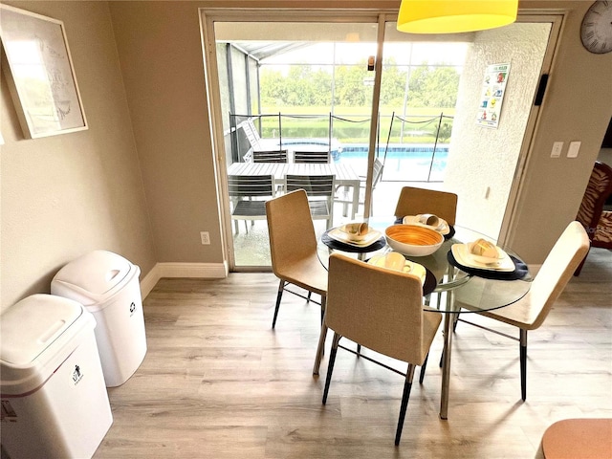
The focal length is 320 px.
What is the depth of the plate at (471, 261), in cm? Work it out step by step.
Edges: (451, 253), (513, 261)
Real size ≈ 29.8 cm
Apparent size = sqrt((513 - 451)^2 + (261 - 253)^2) = 63 px
Depth = focal length * real size / apparent size = 320 * 29.8 / 63 = 151.4 cm
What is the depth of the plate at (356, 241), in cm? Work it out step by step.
Edges: (326, 233), (383, 237)
Real size ≈ 31.1 cm
Apparent size = sqrt((383 - 326)^2 + (237 - 233)^2) = 57 px
Depth = focal length * real size / apparent size = 320 * 31.1 / 57 = 174.6 cm
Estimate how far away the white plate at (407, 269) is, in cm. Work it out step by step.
Edges: (370, 257), (426, 278)
Real size ≈ 26.2 cm
Apparent size = sqrt((426 - 370)^2 + (278 - 257)^2) = 60 px
Depth = focal length * real size / apparent size = 320 * 26.2 / 60 = 139.7 cm
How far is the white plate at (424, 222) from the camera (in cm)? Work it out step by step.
Edges: (403, 217), (450, 231)
Real size ≈ 28.7 cm
Apparent size = sqrt((450 - 403)^2 + (231 - 217)^2) = 49 px
Depth = focal length * real size / apparent size = 320 * 28.7 / 49 = 187.4 cm
